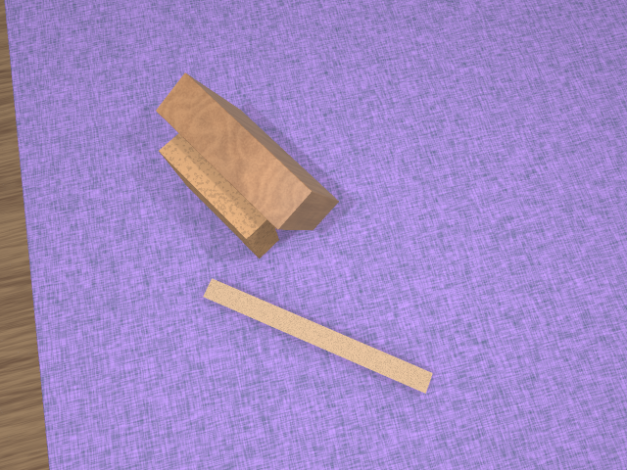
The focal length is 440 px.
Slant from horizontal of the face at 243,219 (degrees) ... 0 degrees
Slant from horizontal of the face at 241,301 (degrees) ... 0 degrees
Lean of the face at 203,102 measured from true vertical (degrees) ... 70 degrees
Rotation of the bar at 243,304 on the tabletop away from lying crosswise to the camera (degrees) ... 23 degrees
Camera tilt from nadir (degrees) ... 14 degrees
